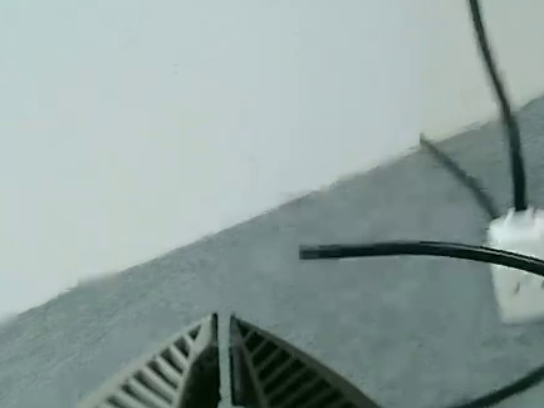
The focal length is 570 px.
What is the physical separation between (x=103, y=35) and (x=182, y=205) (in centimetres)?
13.9

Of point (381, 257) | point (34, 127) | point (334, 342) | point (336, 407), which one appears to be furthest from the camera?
point (34, 127)

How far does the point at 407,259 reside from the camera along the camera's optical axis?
35.7 cm

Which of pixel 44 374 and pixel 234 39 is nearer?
pixel 44 374

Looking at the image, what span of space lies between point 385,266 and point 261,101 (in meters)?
0.17

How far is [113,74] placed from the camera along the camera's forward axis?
0.41 m

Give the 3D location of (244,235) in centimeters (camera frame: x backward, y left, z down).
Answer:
(-45.3, 2.2, 2.5)

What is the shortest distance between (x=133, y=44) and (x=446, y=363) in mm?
298

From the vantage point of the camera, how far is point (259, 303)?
36.8 centimetres

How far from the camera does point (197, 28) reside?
0.41 metres

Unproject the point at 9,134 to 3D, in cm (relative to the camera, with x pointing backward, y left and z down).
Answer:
(-41.4, 18.9, -5.0)

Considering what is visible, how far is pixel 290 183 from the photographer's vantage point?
47.3 centimetres

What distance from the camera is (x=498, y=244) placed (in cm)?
26.9

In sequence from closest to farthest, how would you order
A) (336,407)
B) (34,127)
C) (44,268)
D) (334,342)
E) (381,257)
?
(336,407)
(334,342)
(381,257)
(34,127)
(44,268)

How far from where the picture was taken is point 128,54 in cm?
41.2

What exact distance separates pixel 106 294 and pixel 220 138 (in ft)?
0.50

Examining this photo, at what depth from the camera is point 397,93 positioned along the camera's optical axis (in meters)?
0.47

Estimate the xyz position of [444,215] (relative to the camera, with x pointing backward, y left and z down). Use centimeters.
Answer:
(-38.6, -11.8, 0.8)

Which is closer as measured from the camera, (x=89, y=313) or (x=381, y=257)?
(x=381, y=257)

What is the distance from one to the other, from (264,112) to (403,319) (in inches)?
8.21

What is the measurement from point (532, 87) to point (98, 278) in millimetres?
398

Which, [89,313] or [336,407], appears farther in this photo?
[89,313]

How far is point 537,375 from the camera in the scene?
252mm
